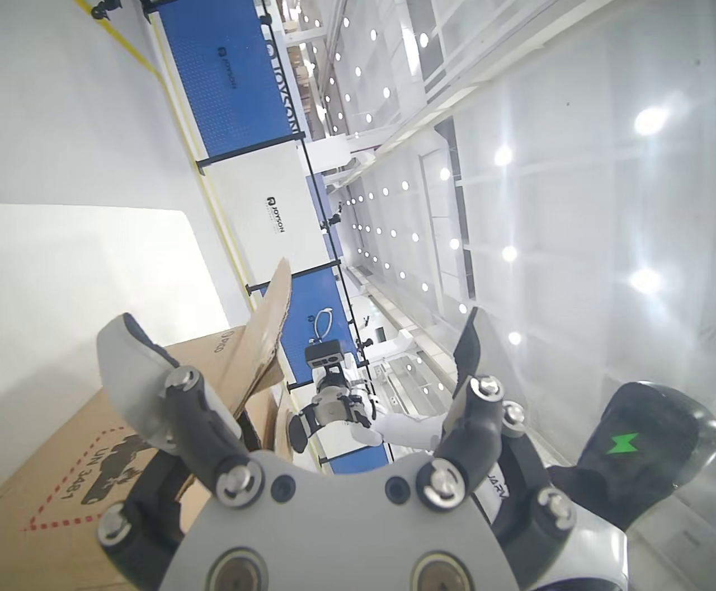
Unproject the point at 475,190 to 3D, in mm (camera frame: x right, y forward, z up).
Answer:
(2337, 4599, 1917)

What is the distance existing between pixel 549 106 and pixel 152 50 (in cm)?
453.0

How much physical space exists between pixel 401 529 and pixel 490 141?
531.4 centimetres

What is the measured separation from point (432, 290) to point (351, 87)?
4.791 meters

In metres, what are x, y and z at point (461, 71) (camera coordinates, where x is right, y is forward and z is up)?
(1.799, 3.818, 3.430)

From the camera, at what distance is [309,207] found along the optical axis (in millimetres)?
2931

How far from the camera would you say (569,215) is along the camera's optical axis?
11.166 feet

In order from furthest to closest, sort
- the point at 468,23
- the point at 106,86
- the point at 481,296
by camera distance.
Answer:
the point at 481,296
the point at 468,23
the point at 106,86

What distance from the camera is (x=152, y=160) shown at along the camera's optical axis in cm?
184.0

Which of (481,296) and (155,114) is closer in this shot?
(155,114)

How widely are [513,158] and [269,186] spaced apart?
3598mm

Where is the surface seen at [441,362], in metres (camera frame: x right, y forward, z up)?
(2.316, 6.197, -1.443)

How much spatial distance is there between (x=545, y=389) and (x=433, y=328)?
2.747m

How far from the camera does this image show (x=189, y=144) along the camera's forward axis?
259.9 centimetres

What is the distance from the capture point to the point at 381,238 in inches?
287.97

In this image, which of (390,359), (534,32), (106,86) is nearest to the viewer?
(106,86)

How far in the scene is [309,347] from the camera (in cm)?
48.3

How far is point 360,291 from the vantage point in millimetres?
7046

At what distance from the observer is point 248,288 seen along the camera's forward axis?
3.111 meters

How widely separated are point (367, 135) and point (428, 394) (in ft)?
18.504

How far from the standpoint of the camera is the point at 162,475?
0.255ft

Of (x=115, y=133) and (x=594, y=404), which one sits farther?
(x=594, y=404)

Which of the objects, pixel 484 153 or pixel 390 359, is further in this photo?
pixel 390 359
